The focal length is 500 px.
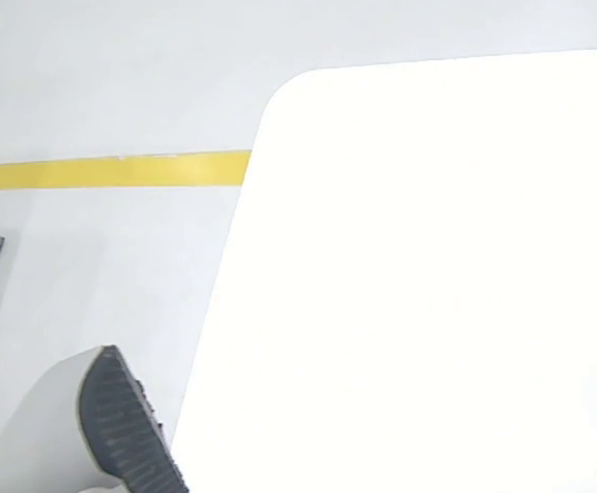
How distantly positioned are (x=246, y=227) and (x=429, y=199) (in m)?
0.177

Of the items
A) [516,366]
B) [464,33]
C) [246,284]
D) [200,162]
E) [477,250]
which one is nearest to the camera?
[516,366]

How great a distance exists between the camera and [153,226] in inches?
59.49

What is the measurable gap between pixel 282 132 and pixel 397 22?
1.016 meters

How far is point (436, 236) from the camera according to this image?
396 millimetres

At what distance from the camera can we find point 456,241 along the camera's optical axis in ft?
1.268

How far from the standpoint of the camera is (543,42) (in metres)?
1.157

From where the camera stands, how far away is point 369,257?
1.371 ft

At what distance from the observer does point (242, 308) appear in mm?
459

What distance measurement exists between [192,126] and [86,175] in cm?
40.1

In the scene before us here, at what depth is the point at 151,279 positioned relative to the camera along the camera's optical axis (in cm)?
143.3

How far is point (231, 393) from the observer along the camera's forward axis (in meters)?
0.428

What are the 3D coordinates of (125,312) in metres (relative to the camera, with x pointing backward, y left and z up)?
(-1.431, 0.469, -0.183)

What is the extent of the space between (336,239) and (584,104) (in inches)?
8.79

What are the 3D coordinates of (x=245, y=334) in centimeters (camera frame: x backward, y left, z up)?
(-44.7, 4.8, -7.7)

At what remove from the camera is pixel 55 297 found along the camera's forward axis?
1589 mm

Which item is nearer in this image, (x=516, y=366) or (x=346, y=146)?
(x=516, y=366)

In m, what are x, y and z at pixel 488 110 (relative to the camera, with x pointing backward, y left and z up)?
(-0.421, -0.156, 0.113)

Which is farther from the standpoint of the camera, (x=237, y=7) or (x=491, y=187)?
(x=237, y=7)

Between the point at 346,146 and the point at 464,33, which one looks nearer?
the point at 346,146

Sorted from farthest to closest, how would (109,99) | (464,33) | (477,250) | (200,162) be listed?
(109,99), (200,162), (464,33), (477,250)

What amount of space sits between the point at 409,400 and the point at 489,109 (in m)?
0.248

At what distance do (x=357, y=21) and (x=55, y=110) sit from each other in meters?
1.103
